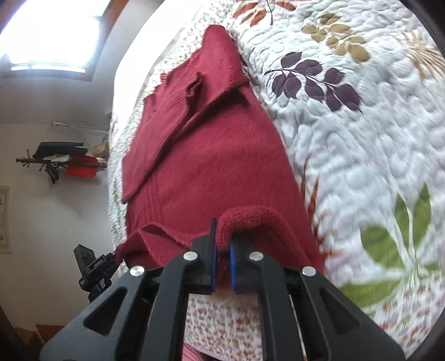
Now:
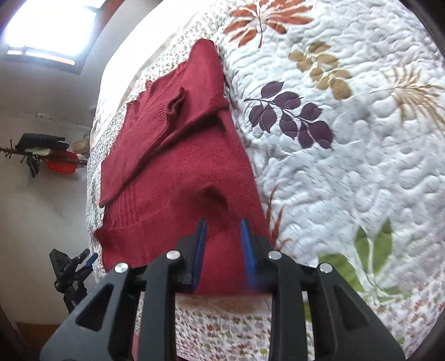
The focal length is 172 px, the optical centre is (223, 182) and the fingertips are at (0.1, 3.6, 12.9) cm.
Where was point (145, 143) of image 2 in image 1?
[165, 131]
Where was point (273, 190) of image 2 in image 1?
[307, 159]
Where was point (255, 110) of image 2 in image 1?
[278, 80]
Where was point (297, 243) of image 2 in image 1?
[337, 215]
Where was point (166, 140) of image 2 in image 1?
[187, 124]
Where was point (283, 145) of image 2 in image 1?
[312, 109]
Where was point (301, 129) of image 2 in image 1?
[328, 92]
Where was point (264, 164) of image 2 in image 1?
[294, 133]
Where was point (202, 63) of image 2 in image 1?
[216, 46]
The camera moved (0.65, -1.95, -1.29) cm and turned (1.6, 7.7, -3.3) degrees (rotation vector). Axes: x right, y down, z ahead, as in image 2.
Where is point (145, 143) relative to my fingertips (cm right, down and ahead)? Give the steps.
In image 1: (165, 131)
Lens distortion: small
With the camera's turn undone = (165, 131) rotated by (-1.6, -7.7, 3.3) degrees = (142, 129)
Shift in y = 129 - 143 = -14 px
Pixels from centre = 129 - 182 = -53 px
Depth = (focal length · move down - pixels from centre · move ahead) / shift = (172 · (-1.95) - (-53) · (-1.29)) / (-14) = (-335.4 - 68.37) / (-14) = -403.77 / (-14) = 28.8 cm
Right of the camera ≈ -14.4 cm
Down from the camera ≈ -7.1 cm
Offset = (right, down, depth) - fingertips = (-14.4, -7.1, 28.8) - (0.1, 3.6, 12.9) = (-14.5, -10.7, 15.9) cm
Would the fingertips close on that exact spot? no
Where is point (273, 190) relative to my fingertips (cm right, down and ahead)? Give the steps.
In image 1: (307, 159)
Lens distortion: too large to triangulate
Estimated depth ≈ 15.3 cm
Right of the camera ≈ 4.7 cm
Down from the camera ≈ 0.7 cm
Offset = (right, down, depth) - fingertips = (4.7, 0.7, 15.3) - (0.1, 3.6, 12.9) = (4.6, -2.9, 2.4) cm
Would the fingertips close on that exact spot? no
